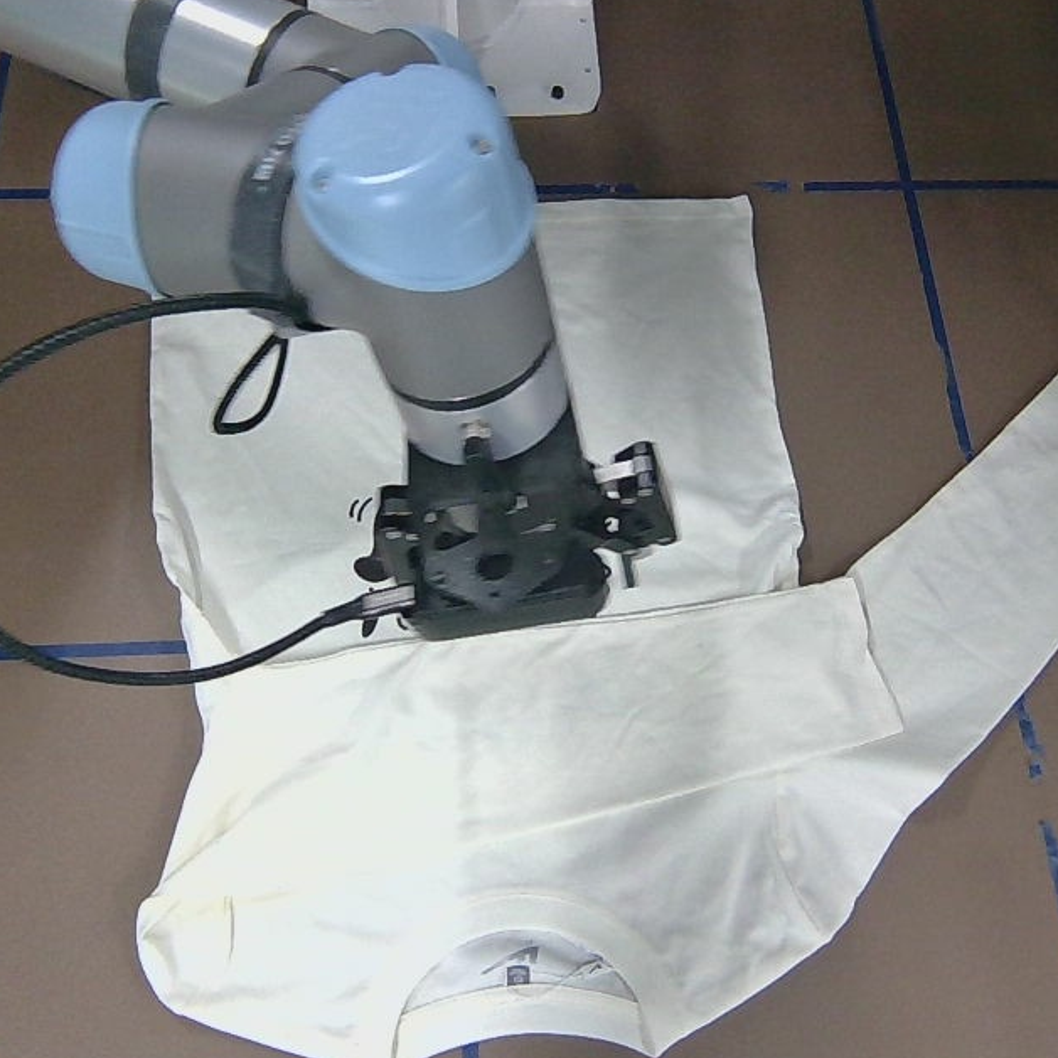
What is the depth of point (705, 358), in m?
0.938
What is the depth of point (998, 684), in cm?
83.6
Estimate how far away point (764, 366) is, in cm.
93.5
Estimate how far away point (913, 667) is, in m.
0.838
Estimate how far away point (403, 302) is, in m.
0.408
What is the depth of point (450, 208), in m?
0.380
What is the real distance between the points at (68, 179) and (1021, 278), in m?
0.803
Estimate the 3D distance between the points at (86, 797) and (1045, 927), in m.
0.640
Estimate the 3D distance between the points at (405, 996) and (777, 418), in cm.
49.8
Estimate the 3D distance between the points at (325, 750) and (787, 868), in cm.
31.6
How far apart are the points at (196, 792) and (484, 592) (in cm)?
40.3
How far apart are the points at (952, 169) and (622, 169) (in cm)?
29.7
